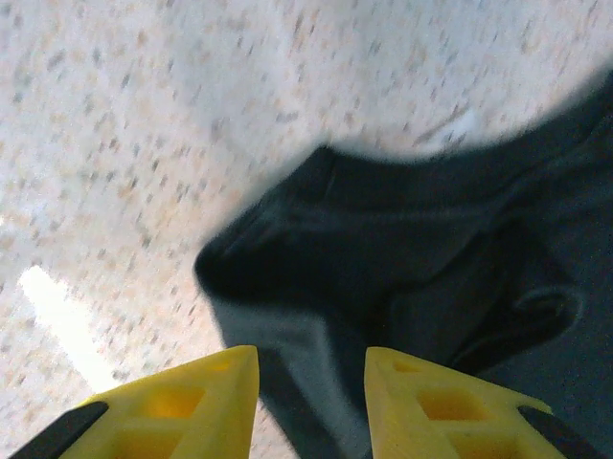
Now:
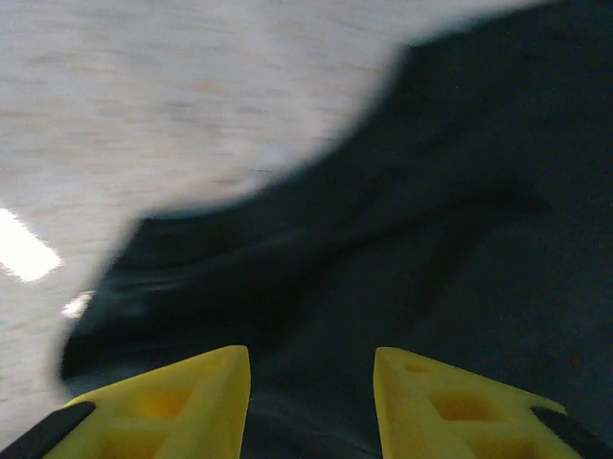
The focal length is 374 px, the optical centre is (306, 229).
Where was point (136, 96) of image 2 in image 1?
[174, 232]
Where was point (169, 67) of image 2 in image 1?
[219, 212]
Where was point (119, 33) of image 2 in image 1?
[179, 169]
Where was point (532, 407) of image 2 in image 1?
on the gripper
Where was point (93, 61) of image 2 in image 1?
[141, 190]
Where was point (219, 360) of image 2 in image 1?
on the gripper
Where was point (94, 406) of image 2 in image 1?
on the gripper
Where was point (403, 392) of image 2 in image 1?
on the gripper
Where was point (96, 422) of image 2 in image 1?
on the gripper
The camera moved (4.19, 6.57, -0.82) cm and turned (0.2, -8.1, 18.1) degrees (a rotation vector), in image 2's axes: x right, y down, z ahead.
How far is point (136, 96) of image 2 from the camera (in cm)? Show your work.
Same point in image 1: (174, 232)
Lens distortion: small
Without the rotation = (174, 232) rotated by (-0.2, 8.1, -18.1) degrees = (237, 264)
Disparity in y = 264 − 96 = 168 px
Pixels from centre = 264 − 229 = 35 px
Depth = (focal length × move down − pixels from centre × move ahead) / disparity = (374 × 6.57 − 35 × (-0.82)) / 168 = (2457.18 − (-28.7)) / 168 = 2485.88 / 168 = 14.8 cm
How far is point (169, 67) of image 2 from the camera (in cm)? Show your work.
Same point in image 1: (219, 212)
Lens distortion: small
Without the rotation = (219, 212) rotated by (-0.2, 8.1, -18.1) degrees = (272, 233)
Disparity in y = 233 − 67 = 166 px
Pixels from centre = 233 − 229 = 4 px
Depth = (focal length × move down − pixels from centre × move ahead) / disparity = (374 × 6.57 − 4 × (-0.82)) / 166 = (2457.18 − (-3.28)) / 166 = 2460.46 / 166 = 14.8 cm
